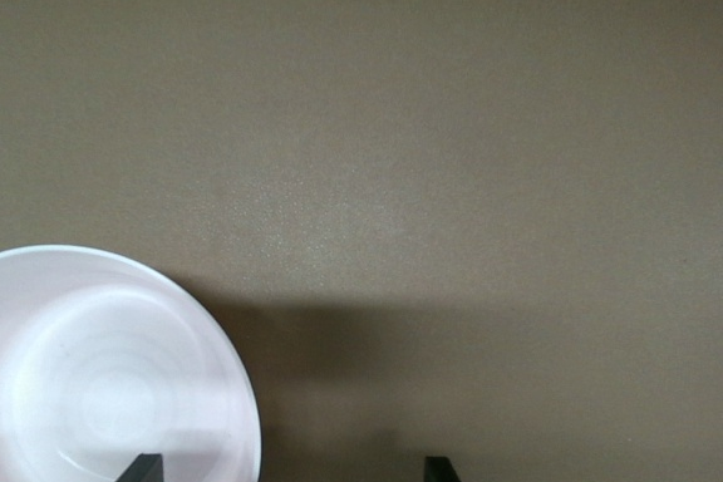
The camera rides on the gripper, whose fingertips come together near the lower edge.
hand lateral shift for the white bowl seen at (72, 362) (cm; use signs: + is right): -8.6
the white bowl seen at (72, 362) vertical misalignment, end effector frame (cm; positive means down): -3.1
